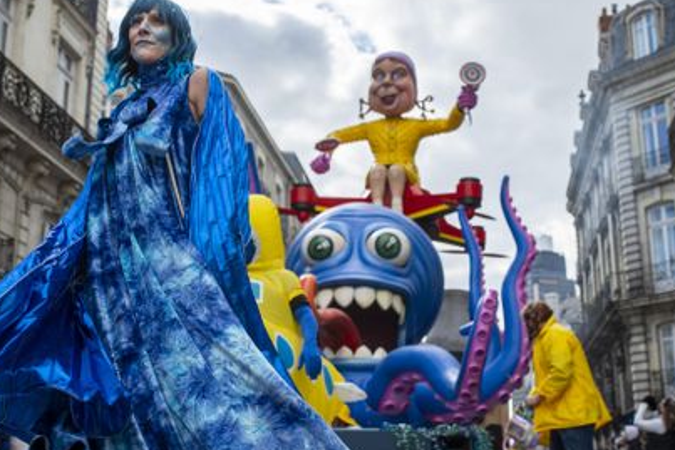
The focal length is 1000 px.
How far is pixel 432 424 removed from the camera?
7804mm

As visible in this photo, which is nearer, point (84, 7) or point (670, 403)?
point (670, 403)

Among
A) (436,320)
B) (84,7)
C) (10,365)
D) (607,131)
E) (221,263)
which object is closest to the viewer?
(10,365)

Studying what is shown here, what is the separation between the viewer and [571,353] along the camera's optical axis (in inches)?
250

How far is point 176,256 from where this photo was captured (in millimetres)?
2884

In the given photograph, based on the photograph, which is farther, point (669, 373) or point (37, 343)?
point (669, 373)

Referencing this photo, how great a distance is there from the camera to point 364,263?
339 inches

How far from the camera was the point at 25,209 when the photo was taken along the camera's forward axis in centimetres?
1779

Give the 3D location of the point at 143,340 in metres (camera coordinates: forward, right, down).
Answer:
(2.74, -0.54, 0.32)

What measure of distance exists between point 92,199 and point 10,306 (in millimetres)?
509

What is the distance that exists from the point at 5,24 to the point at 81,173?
3.32 metres

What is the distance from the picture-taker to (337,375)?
295 inches

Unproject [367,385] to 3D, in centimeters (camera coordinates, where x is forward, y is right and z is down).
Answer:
(803, 24, 130)

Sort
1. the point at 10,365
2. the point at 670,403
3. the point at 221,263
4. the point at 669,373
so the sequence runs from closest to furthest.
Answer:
the point at 10,365, the point at 221,263, the point at 670,403, the point at 669,373

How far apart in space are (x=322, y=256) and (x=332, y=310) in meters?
0.73

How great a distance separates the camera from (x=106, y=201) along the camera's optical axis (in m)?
3.00

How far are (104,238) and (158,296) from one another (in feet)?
0.93

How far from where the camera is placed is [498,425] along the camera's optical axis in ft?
30.3

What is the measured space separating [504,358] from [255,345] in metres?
4.99

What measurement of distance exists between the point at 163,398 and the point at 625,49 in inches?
1326

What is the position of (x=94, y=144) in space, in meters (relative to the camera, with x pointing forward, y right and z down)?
(3.11, -0.76, -0.25)

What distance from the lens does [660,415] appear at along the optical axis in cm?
752

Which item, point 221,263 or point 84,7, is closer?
point 221,263
